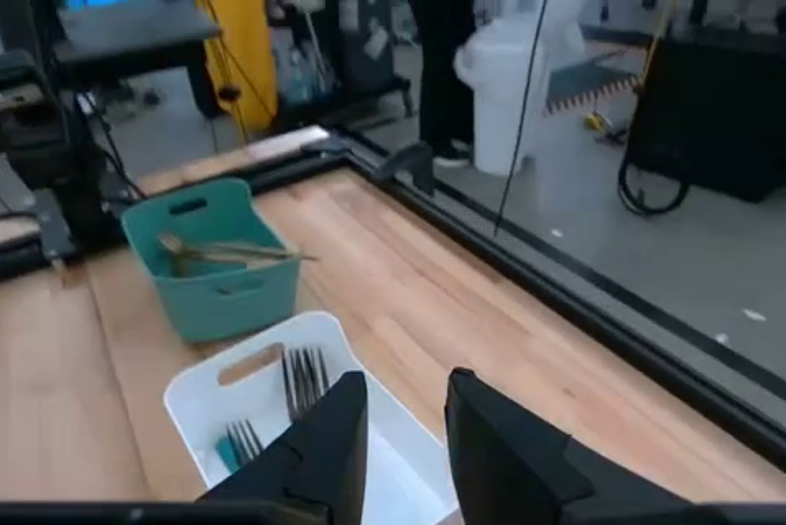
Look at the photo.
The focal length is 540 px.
In the gripper's frame, what's the up/down move from the current aim to the white container near (410, 496)? Tell me briefly.

A correction of 20.6 centimeters down.

the depth at the white container near (410, 496)? Answer in a sentence.

The white container near (410, 496) sits about 37.4 centimeters away.

Find: distance between gripper tips and the metal fork near (305, 371). Answer in a sentence.

I estimate 31.7 centimeters.

